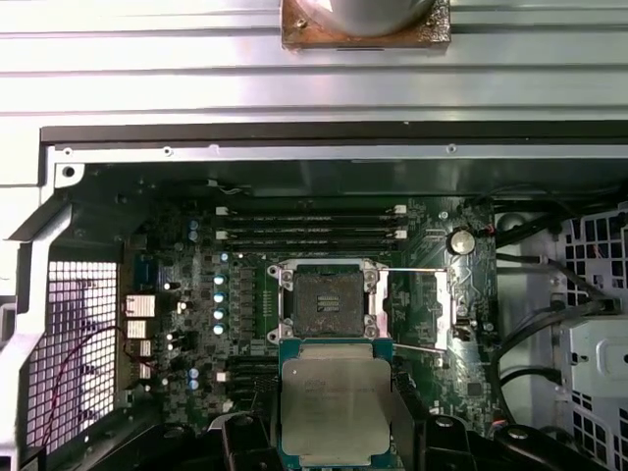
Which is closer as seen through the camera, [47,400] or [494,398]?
[47,400]

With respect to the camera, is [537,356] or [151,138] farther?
[537,356]

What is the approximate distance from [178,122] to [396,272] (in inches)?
9.47

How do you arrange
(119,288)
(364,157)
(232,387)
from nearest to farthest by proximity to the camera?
(364,157)
(119,288)
(232,387)

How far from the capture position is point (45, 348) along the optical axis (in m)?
0.215

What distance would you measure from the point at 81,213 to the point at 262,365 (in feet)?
0.603

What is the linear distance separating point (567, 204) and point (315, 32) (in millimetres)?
265

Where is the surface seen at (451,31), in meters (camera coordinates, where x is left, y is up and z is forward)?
(-0.130, 0.193, 0.359)

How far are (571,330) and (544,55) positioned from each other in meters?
0.257

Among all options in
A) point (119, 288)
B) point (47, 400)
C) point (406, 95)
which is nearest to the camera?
point (47, 400)

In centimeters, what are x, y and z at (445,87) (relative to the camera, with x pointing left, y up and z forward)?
(-12.3, 13.9, 35.5)

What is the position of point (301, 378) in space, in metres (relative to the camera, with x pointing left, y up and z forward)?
(0.004, -0.054, 0.150)

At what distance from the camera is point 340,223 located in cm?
33.2

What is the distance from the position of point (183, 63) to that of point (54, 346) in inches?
10.60

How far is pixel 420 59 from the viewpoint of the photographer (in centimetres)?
35.8

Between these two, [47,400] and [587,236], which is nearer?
[47,400]

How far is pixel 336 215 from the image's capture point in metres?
0.333

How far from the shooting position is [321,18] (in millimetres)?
348

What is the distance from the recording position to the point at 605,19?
35.4 cm

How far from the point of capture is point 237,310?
0.330 m

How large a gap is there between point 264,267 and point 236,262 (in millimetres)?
24

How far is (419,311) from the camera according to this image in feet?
1.075

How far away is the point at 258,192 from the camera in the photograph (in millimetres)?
333
